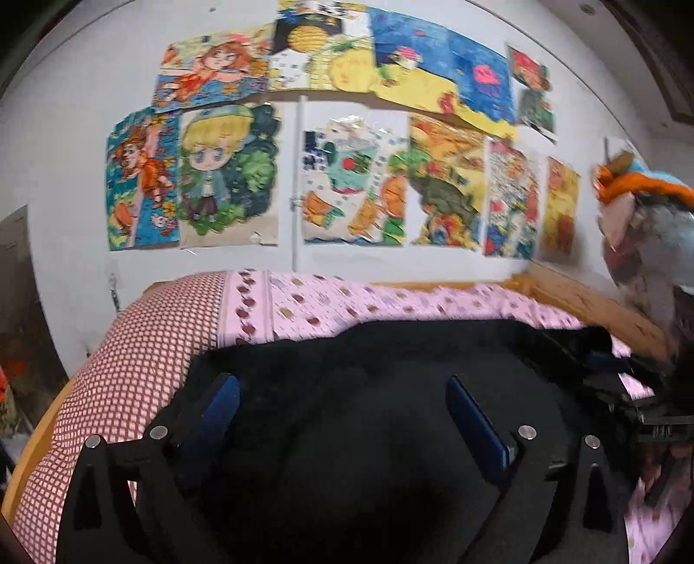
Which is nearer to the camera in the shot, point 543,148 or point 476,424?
point 476,424

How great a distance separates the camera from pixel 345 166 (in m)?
0.57

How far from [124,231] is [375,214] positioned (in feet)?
2.15

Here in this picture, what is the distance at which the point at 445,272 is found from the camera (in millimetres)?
722

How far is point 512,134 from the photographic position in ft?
1.93

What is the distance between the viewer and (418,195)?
2.062 feet

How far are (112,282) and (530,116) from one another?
1.39 metres

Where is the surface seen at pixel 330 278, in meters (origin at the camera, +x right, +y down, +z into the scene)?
(-0.021, -0.040, 0.483)

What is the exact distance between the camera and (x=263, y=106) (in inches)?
18.78

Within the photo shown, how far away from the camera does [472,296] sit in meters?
0.54

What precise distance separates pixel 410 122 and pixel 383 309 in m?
0.48

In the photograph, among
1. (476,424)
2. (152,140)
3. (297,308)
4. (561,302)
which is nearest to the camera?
(476,424)

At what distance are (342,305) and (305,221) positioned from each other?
26.9 centimetres

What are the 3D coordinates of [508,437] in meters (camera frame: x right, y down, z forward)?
(0.052, 0.042, 0.064)

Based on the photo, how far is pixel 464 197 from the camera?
0.65 m

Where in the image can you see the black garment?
(369, 391)

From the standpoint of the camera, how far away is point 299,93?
1.573ft

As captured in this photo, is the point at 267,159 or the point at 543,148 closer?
the point at 267,159
